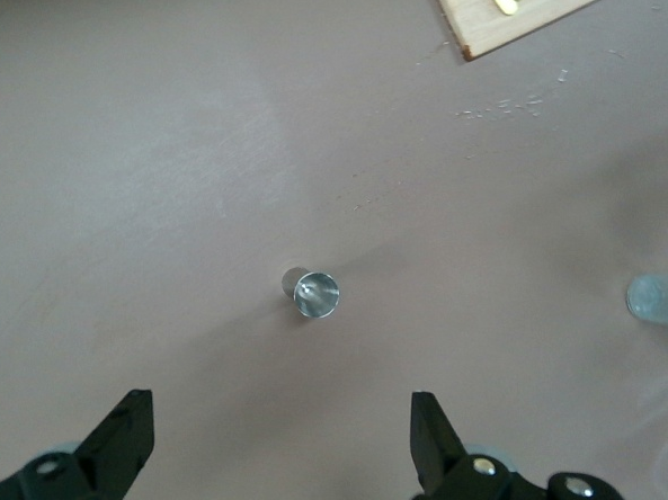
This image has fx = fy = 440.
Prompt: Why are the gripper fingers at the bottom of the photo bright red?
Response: They aren't red; the gripper fingers are black.

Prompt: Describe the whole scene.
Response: The camera looks down at a smooth, greyish table with a small silver metal cup near the middle and two black gripper fingers at the bottom. A light wooden board with something pale yellow on it is cut off at the top right, and a clear, bluish glass-like object is cut off at the right edge. Small clear drops or bits are scattered on the table below the board.

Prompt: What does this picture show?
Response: A small shiny metal cup stands on a plain greyish surface in front of a robot gripper's two black fingers, with a clear glass-like item and part of a wooden board at the edges.

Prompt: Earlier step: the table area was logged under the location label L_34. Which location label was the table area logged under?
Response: L_34

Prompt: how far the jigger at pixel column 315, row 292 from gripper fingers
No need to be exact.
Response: 29 cm

